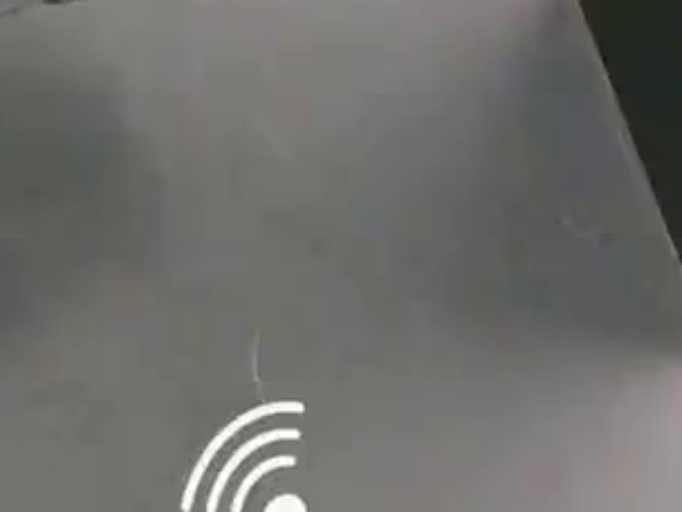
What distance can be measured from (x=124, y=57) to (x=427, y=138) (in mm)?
90

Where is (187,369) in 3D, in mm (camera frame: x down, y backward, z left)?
(25, -228, 33)

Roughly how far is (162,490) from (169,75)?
93 mm

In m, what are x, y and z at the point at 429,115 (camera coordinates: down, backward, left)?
(-0.040, -0.273, -0.026)

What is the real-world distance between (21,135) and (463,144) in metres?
0.125

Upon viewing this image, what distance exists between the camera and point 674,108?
30.6 cm

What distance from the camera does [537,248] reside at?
0.299 m

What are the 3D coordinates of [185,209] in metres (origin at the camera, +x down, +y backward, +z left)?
(-0.011, -0.229, 0.035)

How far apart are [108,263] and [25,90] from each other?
4.0 cm

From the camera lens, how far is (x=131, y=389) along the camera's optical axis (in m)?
0.220

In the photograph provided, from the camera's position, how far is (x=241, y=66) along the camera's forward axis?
0.237m

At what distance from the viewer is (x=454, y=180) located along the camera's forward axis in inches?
10.96

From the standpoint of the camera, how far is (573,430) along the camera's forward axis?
30.6 centimetres

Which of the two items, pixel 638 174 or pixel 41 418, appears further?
pixel 638 174

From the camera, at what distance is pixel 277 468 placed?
0.792ft

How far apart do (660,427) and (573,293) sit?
2.64 inches

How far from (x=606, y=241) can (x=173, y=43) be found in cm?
16.4

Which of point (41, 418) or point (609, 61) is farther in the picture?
point (609, 61)

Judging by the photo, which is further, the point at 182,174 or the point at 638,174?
the point at 638,174

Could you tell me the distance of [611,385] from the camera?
0.318 m

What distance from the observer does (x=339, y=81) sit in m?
0.255
